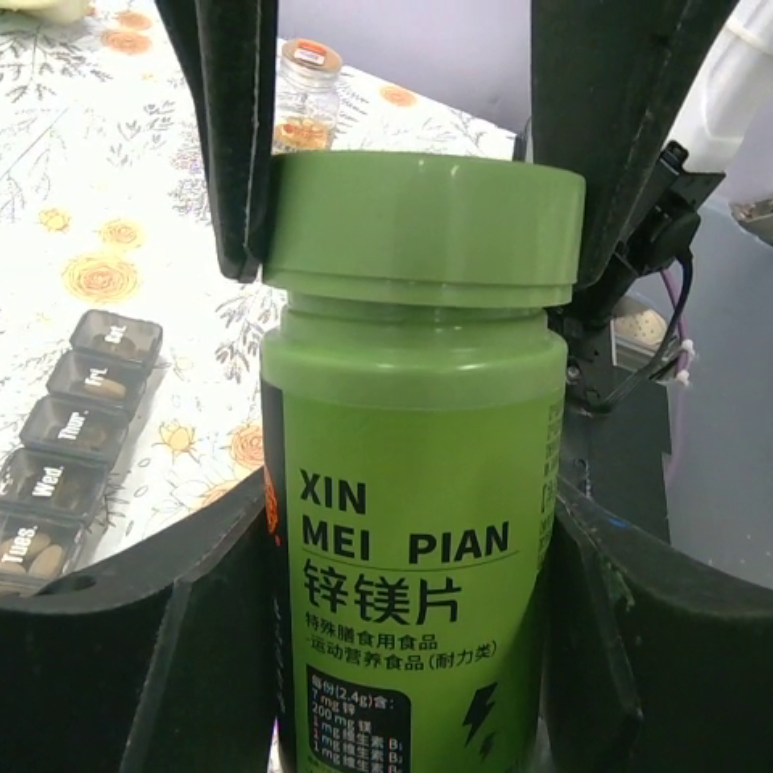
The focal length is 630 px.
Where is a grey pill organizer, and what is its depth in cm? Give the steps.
Position in the image: (23, 543)
Opposite edges: (21, 442), (105, 485)
Apparent span = sqrt((105 - 21)^2 + (485 - 442)^2) = 94 px
Actual span: about 4.0 cm
Distance from the camera = focal length * actual span / apparent span = 630 * 4.0 / 94 = 26.8 cm
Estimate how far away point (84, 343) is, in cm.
30.8
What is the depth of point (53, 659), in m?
0.05
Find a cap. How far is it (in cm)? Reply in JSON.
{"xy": [421, 229], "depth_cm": 7.5}
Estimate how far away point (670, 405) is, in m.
0.46
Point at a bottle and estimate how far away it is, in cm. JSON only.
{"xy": [414, 361], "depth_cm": 8.0}
